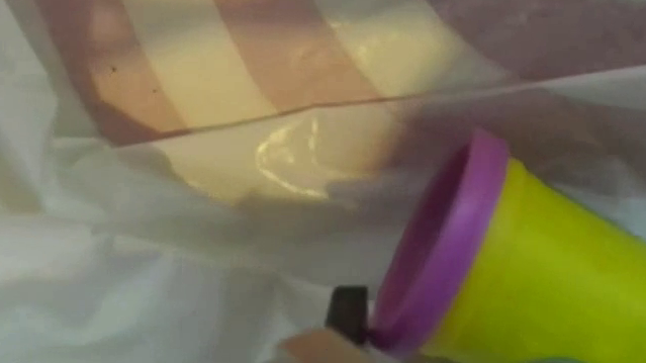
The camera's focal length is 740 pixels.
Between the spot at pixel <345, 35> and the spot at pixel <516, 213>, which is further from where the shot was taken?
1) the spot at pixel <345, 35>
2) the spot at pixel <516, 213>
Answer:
1) the spot at pixel <345, 35>
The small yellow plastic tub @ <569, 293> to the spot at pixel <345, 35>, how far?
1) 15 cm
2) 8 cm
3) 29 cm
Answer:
2) 8 cm
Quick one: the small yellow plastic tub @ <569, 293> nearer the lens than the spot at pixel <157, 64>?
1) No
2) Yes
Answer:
2) Yes
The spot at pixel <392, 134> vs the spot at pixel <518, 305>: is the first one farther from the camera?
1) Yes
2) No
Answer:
1) Yes
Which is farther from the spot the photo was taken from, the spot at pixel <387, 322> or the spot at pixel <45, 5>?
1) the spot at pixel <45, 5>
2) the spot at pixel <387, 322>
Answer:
1) the spot at pixel <45, 5>
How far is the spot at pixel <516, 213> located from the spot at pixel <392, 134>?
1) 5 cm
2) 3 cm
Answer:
1) 5 cm
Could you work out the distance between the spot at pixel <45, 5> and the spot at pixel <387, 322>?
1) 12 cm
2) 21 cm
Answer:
1) 12 cm
